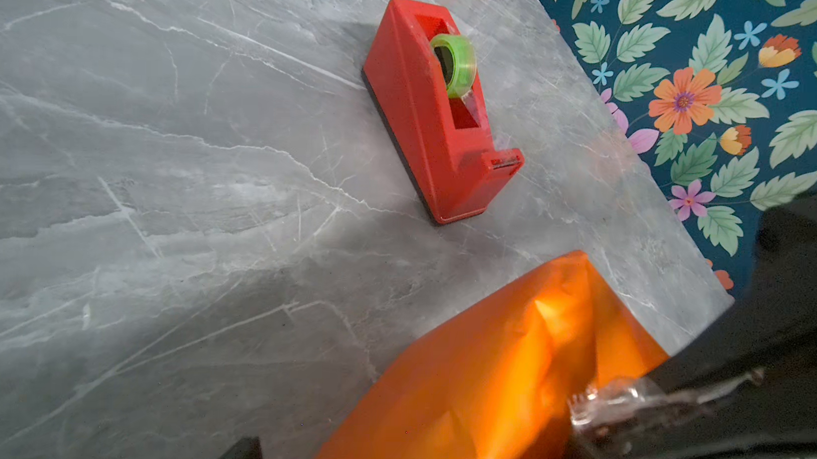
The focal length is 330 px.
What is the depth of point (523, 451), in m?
0.080
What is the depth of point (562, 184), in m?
0.379
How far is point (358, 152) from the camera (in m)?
0.260
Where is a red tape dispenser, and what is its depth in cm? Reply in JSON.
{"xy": [421, 77], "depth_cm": 24.2}
